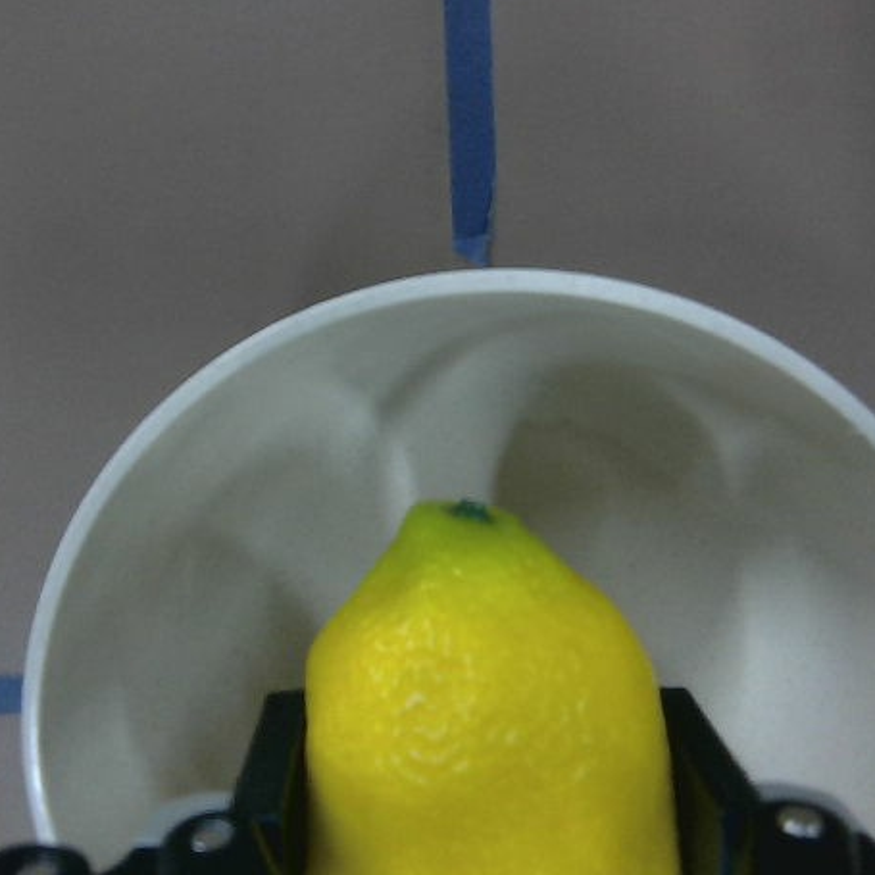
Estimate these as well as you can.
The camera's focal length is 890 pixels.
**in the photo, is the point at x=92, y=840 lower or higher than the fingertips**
lower

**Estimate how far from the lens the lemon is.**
around 12.5cm

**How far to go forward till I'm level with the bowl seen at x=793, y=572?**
around 2.5cm

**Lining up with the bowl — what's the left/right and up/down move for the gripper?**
right 6.6cm, then up 2.3cm

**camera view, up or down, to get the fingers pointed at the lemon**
up

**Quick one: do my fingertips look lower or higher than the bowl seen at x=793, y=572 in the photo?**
lower

